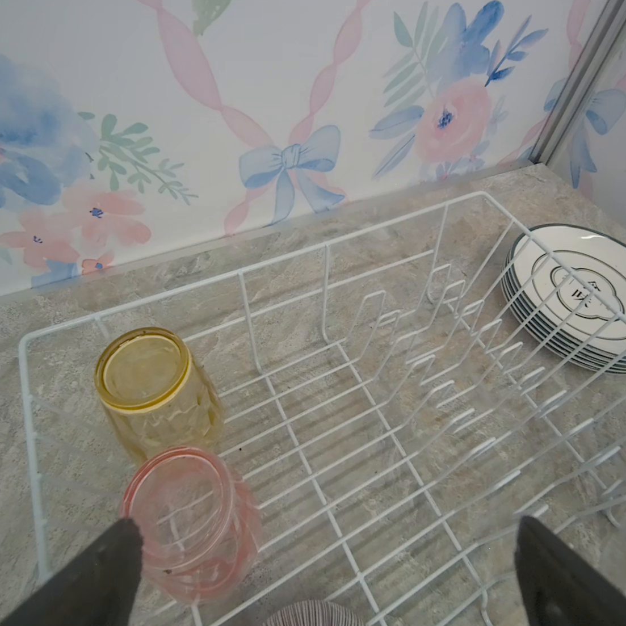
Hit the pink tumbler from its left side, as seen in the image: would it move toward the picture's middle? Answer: yes
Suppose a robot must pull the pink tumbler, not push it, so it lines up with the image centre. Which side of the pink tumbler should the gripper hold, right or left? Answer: right
